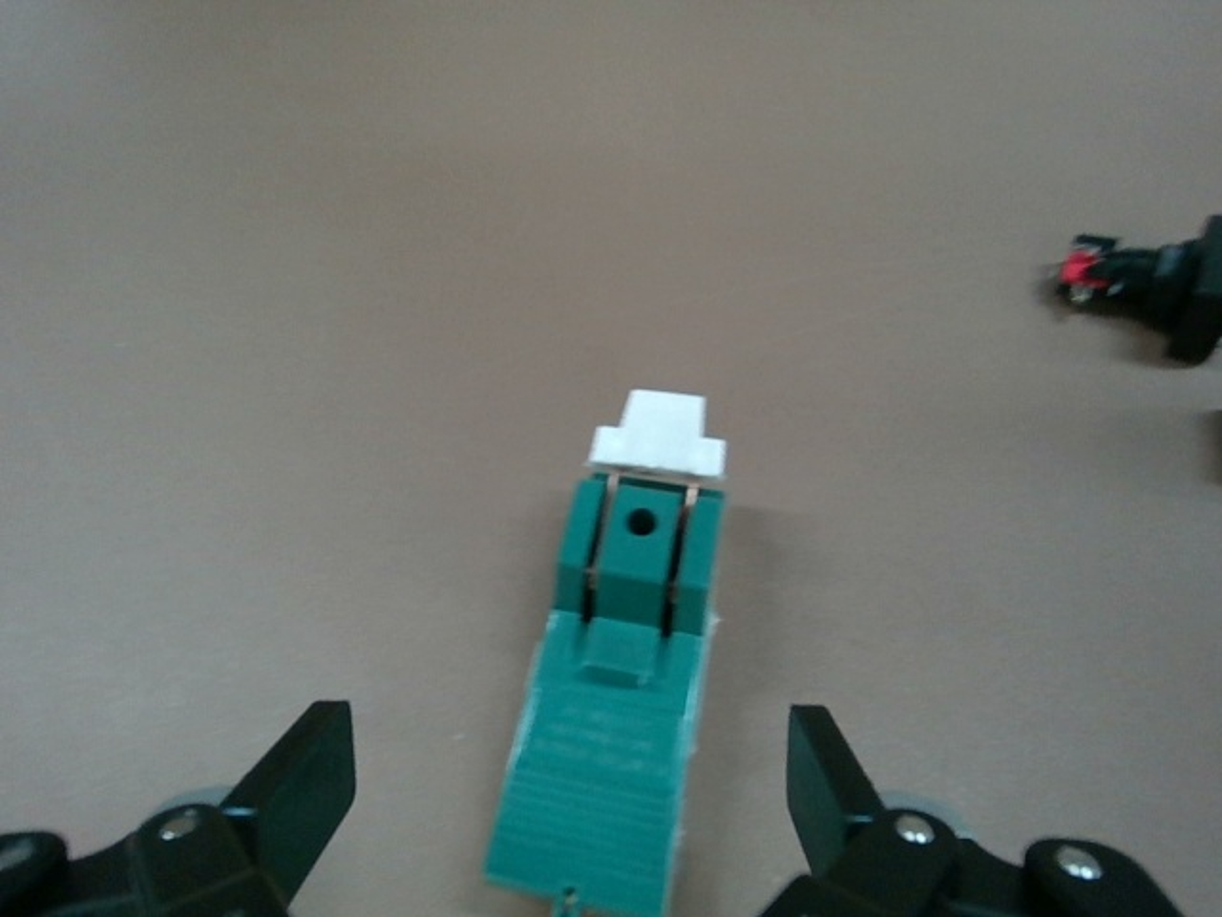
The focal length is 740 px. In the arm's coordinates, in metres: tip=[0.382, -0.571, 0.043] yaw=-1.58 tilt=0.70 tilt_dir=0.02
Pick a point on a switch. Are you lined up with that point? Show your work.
Switch: pixel (623, 746)
Spot straight below the gripper: (577, 768)
Offset right in the picture ≈ 0.012 m
Offset up in the picture ≈ 0.005 m
Picture right, in the arm's axes = (cos(yaw), sin(yaw)) = (cos(-1.58), sin(-1.58)) = (-0.009, -1.000)
Picture up, in the arm's axes = (-sin(yaw), cos(yaw)) = (1.000, -0.009)
Move = offset right · picture right + offset up · picture up = 0.012 · (-0.009, -1.000) + 0.005 · (1.000, -0.009) = (0.005, -0.012) m
New position = tip + move = (0.382, -0.571) + (0.005, -0.012) = (0.387, -0.583) m
Length of the move = √(0.005² + (-0.012)²) = 0.013 m
Lined up (within 0.02 m)? 0.013 < 0.02, so yes
